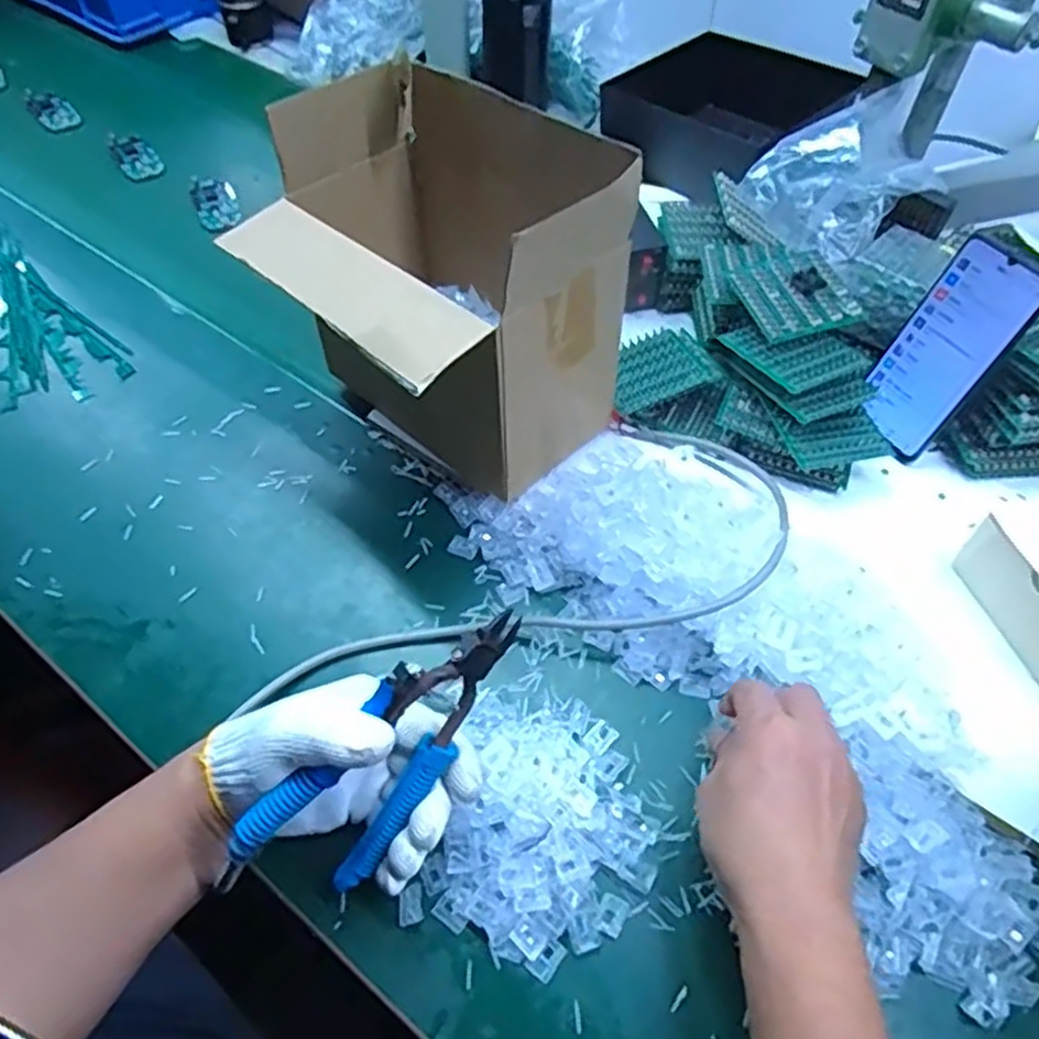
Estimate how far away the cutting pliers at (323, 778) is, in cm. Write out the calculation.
Opposite edges: (218, 891), (511, 612)
Actual span across the view ≈ 22.0 cm
Span in pixels = √((511 − 218)² + (891 − 612)²) = 405 px
Focal length ≈ 790 px
Depth = focal length × actual span / span in pixels = 790 × 22.0 / 405 = 42.9 cm
